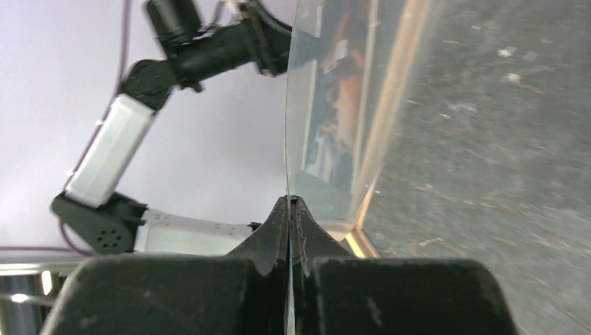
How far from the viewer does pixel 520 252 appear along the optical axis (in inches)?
8.88

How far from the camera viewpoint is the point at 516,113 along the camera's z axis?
0.235 m

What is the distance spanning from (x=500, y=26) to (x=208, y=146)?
27.17 inches

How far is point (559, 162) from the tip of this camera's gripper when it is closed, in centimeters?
19.2

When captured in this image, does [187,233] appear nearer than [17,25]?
Yes

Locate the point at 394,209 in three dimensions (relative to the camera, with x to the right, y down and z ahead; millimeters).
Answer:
(129, 52, 383)

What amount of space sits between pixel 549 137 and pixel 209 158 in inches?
28.97

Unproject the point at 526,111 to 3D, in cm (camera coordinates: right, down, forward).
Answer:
(17.7, -4.4, 22.7)

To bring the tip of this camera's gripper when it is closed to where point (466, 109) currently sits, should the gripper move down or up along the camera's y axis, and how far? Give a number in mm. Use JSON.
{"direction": "up", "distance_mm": 72}

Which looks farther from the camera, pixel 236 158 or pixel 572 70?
pixel 236 158

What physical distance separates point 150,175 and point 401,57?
68.7cm

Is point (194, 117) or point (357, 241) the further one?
point (194, 117)

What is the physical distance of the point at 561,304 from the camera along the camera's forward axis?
0.198 metres

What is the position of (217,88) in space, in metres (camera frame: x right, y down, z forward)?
(-0.192, -0.201, 0.759)

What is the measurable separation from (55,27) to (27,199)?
1.416 feet

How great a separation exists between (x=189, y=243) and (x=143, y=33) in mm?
492

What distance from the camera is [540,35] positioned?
0.725 ft

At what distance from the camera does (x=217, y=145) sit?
81.3 cm

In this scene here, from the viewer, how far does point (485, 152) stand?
0.855ft

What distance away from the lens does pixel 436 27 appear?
1.078 feet

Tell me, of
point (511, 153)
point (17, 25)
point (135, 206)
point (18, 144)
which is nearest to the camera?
point (511, 153)

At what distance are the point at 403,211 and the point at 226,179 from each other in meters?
0.590

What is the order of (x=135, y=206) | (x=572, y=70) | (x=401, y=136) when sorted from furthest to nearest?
(x=135, y=206), (x=401, y=136), (x=572, y=70)

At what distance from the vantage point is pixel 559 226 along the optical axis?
0.661ft

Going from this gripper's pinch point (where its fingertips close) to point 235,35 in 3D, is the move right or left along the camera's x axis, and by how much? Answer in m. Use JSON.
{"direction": "left", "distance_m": 0.081}

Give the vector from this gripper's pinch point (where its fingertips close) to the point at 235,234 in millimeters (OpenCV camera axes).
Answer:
(-105, 102, 397)

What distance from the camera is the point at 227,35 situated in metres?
0.423
